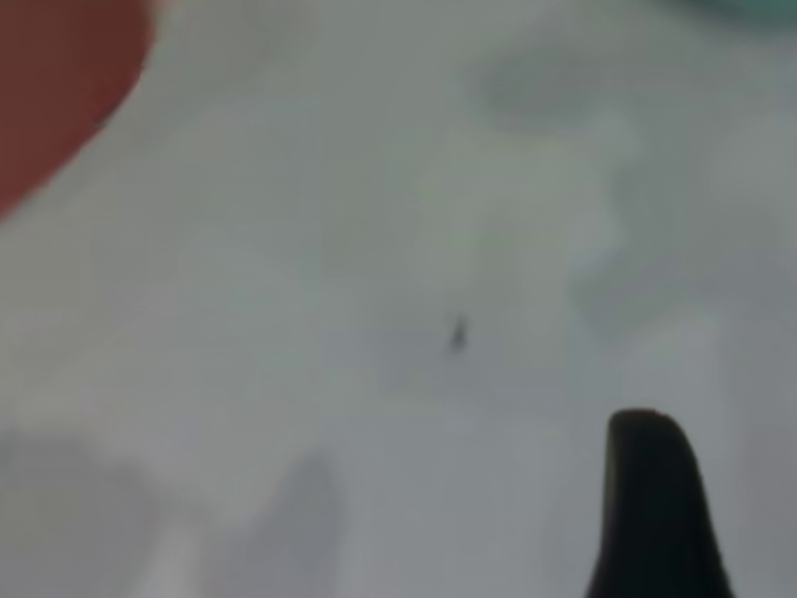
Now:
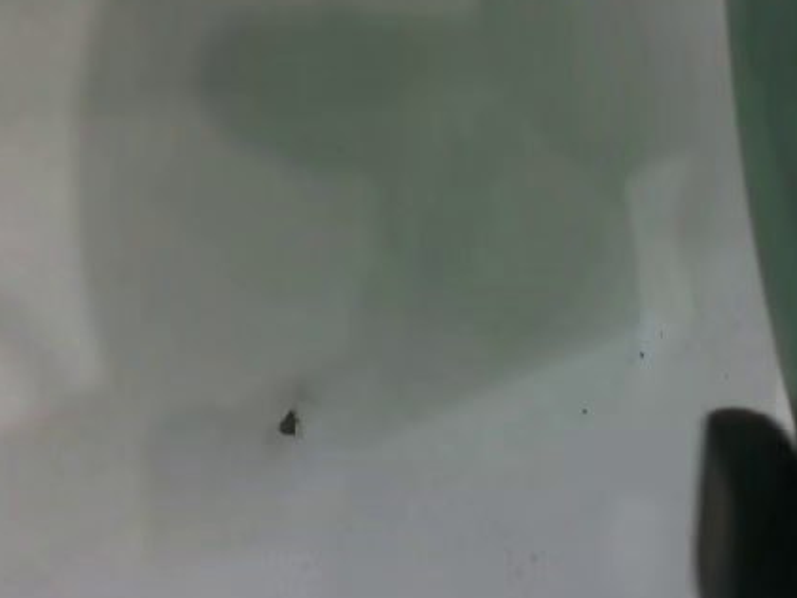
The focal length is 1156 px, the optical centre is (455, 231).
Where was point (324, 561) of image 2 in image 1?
[520, 419]
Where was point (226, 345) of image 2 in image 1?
[424, 296]
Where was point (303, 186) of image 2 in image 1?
[448, 187]
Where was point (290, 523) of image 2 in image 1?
[491, 398]
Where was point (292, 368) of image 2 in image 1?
[469, 302]
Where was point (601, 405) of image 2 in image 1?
[697, 288]
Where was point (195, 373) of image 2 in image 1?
[409, 317]
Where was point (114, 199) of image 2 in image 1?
[336, 223]
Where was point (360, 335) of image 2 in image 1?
[509, 274]
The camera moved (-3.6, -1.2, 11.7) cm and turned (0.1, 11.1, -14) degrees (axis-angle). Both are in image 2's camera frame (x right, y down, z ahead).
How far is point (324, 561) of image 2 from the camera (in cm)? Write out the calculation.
Same point in image 1: (520, 419)
Lens distortion: small
Corrected for the turn = (520, 419) rotated by (-0.1, -11.1, 14) degrees = (249, 406)
Shift in y = 406 − 561 = -155 px
Pixels from centre = 406 − 231 = 175 px
Depth = (focal length × move down − pixels from centre × move ahead) ÷ shift = (1156 × (-1.2) − 175 × 11.7) ÷ (-155) = (-1387.2 − 2047.5) ÷ (-155) = -3434.7 ÷ (-155) = 22.2 cm
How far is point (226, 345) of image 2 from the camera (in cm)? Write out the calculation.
Same point in image 1: (424, 296)
Lens distortion: small
Corrected for the turn = (424, 296) rotated by (-0.1, -11.1, 14) degrees = (182, 262)
Shift in y = 262 − 345 = -83 px
Pixels from centre = 262 − 231 = 31 px
Depth = (focal length × move down − pixels from centre × move ahead) ÷ shift = (1156 × (-1.2) − 31 × 11.7) ÷ (-83) = (-1387.2 − 362.7) ÷ (-83) = -1749.9 ÷ (-83) = 21.1 cm
